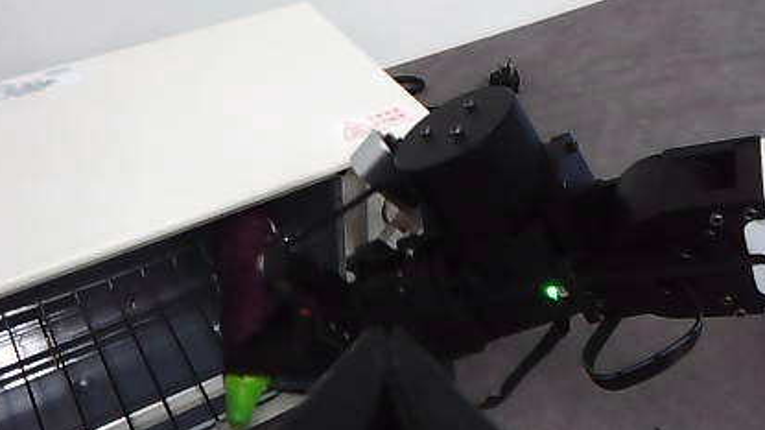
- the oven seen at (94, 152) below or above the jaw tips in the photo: Above.
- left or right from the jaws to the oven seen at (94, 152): Left.
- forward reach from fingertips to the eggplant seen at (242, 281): 15.4 inches.
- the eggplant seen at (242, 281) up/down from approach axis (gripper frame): 7.1 inches down.
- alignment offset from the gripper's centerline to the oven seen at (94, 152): 7.1 inches left / 3.5 inches down.
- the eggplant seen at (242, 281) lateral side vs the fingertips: Left.
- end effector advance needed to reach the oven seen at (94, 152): 15.2 inches.
